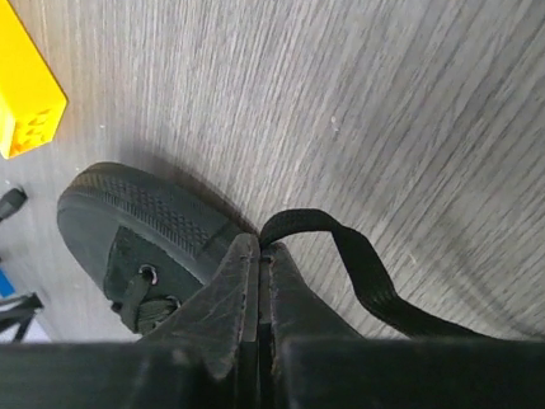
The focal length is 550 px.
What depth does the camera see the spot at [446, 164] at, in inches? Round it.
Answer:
6
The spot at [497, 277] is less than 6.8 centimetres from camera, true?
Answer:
no
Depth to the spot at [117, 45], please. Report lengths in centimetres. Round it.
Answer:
24
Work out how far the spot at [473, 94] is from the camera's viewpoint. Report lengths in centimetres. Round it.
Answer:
13
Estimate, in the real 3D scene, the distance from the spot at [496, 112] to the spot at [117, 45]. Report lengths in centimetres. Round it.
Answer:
17
